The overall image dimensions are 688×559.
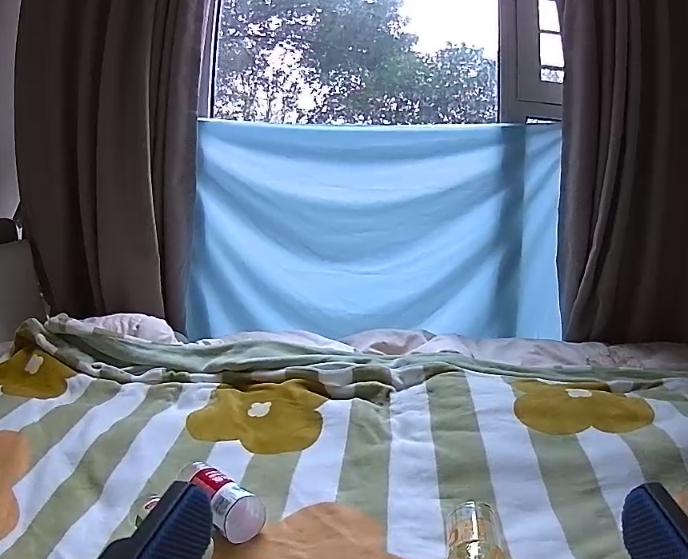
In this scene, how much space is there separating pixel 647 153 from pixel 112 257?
4.610 feet

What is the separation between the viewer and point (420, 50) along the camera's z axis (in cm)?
130.6

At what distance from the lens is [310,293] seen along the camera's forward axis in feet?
4.563

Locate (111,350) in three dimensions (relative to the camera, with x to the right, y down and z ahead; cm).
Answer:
(-50.4, 13.6, 96.9)

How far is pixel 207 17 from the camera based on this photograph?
1190 millimetres

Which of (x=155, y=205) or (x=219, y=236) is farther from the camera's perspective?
(x=219, y=236)

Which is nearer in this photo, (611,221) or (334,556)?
(334,556)

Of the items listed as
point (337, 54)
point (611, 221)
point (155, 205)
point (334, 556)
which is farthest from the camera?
point (337, 54)

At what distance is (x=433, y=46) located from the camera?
1.301 metres

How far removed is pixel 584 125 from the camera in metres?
1.095

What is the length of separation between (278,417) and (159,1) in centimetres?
110.3

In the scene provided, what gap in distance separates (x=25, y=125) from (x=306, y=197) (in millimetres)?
905

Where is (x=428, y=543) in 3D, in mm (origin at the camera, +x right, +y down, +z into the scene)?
(90, 297, 493)

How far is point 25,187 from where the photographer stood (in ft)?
4.016

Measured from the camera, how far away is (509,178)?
1299 millimetres

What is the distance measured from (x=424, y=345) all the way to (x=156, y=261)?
2.376 ft

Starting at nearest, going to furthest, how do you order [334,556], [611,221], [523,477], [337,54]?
[334,556], [523,477], [611,221], [337,54]

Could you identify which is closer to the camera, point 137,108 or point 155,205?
point 137,108

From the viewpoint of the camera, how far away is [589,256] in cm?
112.7

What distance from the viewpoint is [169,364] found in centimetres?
96.1

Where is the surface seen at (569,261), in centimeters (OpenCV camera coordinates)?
(57.8, -5.7, 118.2)

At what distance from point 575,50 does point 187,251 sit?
115.9cm

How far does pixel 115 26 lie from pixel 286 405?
1083 mm
